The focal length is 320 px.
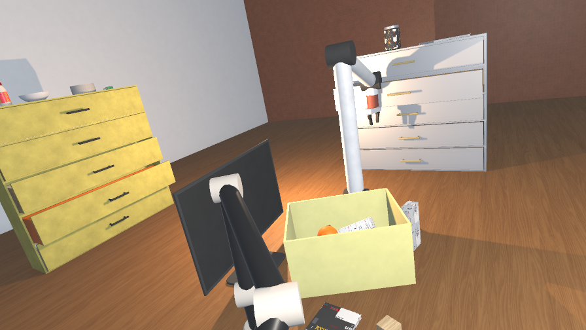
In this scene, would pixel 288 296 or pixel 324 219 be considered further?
pixel 324 219

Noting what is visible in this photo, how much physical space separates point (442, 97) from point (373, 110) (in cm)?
34.5

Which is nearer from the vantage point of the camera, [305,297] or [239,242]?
[239,242]

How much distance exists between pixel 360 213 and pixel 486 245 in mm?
464

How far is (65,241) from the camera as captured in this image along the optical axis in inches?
63.41

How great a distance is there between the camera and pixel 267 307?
1.689 ft

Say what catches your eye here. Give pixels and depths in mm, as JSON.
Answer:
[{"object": "monitor", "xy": [210, 219], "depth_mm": 1032}]

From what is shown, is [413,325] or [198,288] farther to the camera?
[198,288]

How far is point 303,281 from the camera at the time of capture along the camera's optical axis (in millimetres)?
1052

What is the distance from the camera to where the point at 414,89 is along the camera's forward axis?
1.64m

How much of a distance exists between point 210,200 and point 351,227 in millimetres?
512

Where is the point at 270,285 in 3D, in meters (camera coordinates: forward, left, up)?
(0.552, 0.039, -0.209)

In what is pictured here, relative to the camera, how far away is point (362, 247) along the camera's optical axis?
3.304 feet

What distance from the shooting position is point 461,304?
0.93m

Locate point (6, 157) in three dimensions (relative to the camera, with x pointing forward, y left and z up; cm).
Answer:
(141.6, 127.1, 3.3)

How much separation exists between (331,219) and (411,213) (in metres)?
0.31

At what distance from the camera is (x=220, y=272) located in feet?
3.50

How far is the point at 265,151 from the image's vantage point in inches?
53.51
